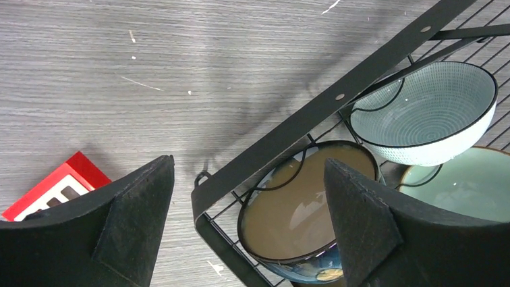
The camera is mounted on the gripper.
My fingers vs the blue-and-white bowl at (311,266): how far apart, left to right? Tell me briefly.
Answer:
Should be 40 mm right.
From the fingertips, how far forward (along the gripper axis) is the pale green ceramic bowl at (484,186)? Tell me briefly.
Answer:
Around 55 mm to go.
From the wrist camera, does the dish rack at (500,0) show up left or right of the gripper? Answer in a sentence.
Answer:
The answer is right.
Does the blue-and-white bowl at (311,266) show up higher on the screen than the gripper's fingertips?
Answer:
No.
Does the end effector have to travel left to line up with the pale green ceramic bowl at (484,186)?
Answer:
No
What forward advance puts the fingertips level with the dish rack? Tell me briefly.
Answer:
Approx. 230 mm.
